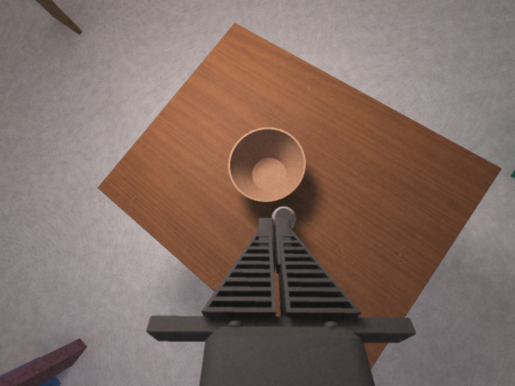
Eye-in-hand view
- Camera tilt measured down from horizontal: 77°
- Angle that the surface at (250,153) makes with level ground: 63°
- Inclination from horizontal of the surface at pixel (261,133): 72°
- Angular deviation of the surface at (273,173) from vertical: 90°
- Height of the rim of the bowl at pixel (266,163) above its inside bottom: 80 millimetres
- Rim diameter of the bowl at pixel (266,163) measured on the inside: 152 millimetres
